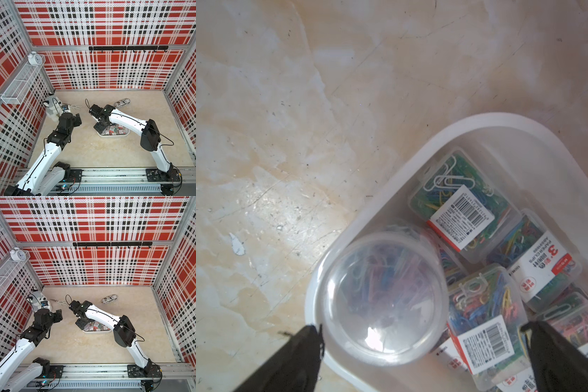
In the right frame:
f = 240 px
In this image, the storage box at (558, 172) sits on the gripper's right.
In this image, the round tub at (382, 294) sits on the gripper's left.
In the camera picture, the jaws need to travel toward the storage box at (558, 172) by going up.
Seen from the camera, the round tub at (382, 294) lies at a depth of 11.2 centimeters.
Only counting the approach direction, the storage box at (558, 172) is forward of the fingertip plane by 6.6 centimeters.
In the tool frame, the up-or-down offset from the tool line to the round tub at (382, 294) is 0.4 centimeters up.
